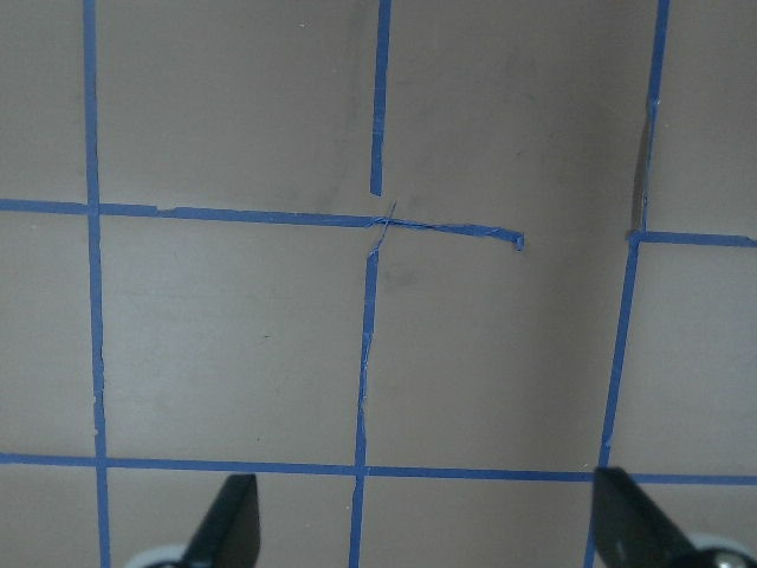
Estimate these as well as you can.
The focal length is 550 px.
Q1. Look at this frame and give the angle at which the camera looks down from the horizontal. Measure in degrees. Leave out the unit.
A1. 80

